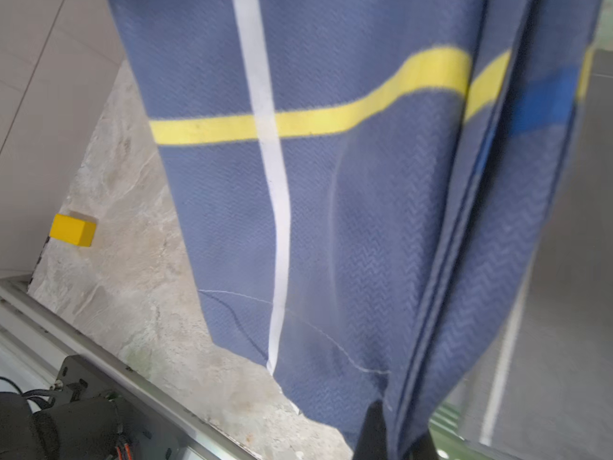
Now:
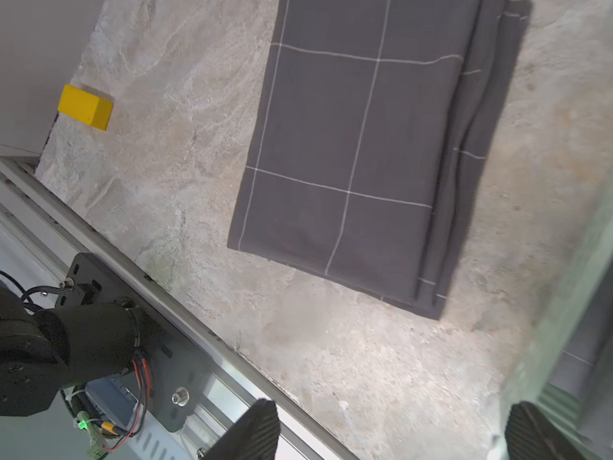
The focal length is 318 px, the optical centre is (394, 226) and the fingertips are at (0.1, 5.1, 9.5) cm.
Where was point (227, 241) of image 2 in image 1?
[196, 326]
